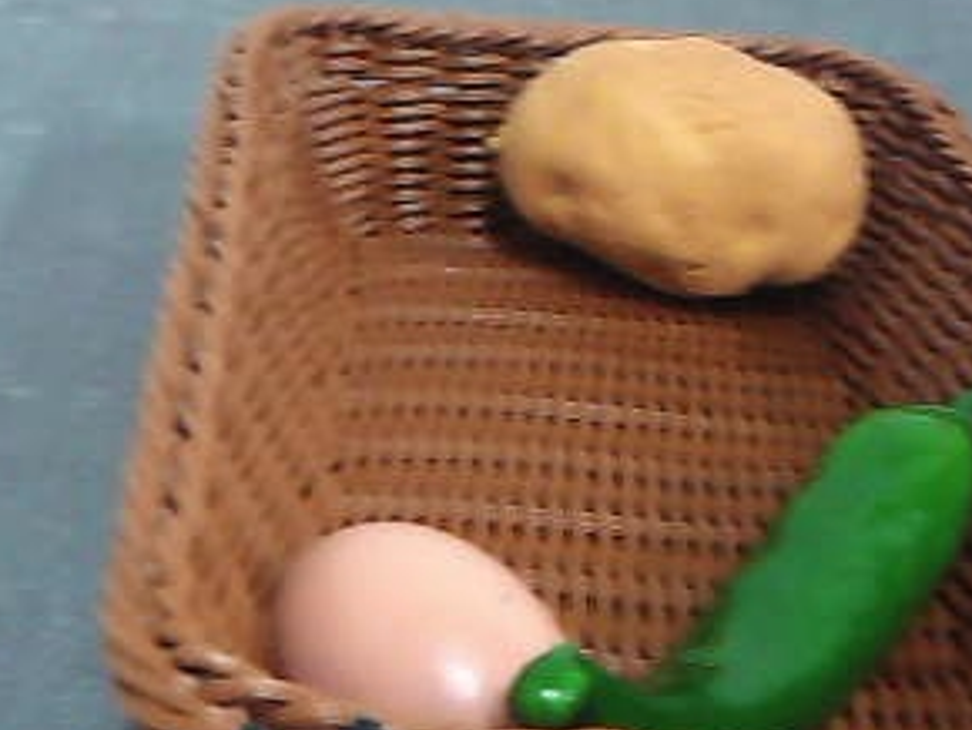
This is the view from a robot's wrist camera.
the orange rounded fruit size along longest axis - 9.2 centimetres.
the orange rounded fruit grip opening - 6.3 centimetres.
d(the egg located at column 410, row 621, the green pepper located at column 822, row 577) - 8.2 centimetres.
